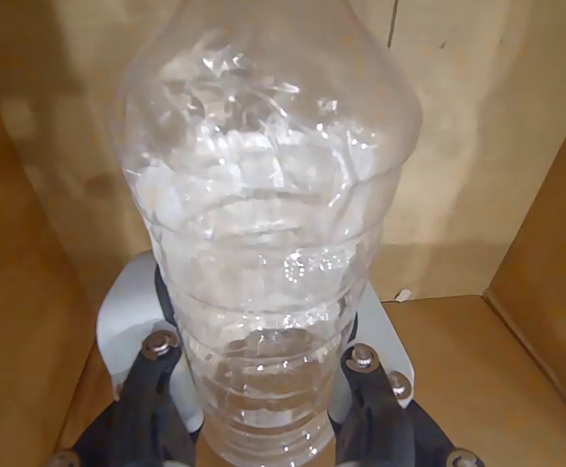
Question: Can you tell if the open brown cardboard box at (562,297) is more than 30 centimetres away from the camera?
Answer: no

Question: Which sits closer to the camera, the surface at (472,461) or the surface at (432,373), in this frame?
Answer: surface at (472,461)

Question: Estimate depth: the surface at (305,332). (Unit: cm) Digits only.
Answer: 8.5

Question: Compare the depth of the surface at (455,4) and the surface at (389,240). Which is farther?
Answer: surface at (389,240)

Question: Please determine whether the surface at (104,220) is closer to the camera than the surface at (402,222).
Answer: yes

Question: The open brown cardboard box at (562,297) is how far from the surface at (402,222) in cm? Digits only.
Answer: 9.9

